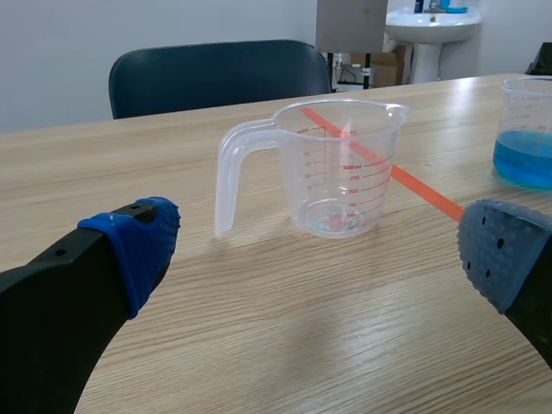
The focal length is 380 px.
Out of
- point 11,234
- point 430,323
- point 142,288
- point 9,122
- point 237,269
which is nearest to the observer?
point 142,288

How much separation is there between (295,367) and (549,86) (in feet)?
1.22

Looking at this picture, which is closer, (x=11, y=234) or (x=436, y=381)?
(x=436, y=381)

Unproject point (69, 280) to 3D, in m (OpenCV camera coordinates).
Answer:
(-0.040, 0.014, 0.073)

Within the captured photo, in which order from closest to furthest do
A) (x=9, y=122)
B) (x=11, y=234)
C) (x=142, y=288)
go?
(x=142, y=288) → (x=11, y=234) → (x=9, y=122)

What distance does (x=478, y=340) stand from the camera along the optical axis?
20.1cm

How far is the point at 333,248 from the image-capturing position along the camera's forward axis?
0.920 ft

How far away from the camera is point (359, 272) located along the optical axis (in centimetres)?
25.6

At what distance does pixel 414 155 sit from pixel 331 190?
21.1 cm

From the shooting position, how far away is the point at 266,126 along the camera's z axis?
10.64 inches

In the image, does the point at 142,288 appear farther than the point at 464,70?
No

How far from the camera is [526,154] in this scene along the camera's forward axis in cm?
33.8

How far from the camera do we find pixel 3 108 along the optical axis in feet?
4.41

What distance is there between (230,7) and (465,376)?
66.39 inches

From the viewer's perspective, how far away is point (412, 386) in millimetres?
179

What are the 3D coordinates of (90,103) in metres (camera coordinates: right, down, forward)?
(-0.718, -0.400, 1.469)

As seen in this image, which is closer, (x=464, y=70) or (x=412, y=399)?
(x=412, y=399)

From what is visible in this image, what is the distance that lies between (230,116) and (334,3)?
1.23m

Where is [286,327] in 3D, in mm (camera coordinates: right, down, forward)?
(6, 70, 216)

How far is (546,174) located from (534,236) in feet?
1.06

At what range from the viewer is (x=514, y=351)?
0.633 feet

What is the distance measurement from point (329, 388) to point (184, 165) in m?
0.31

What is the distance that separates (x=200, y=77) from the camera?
72.9cm
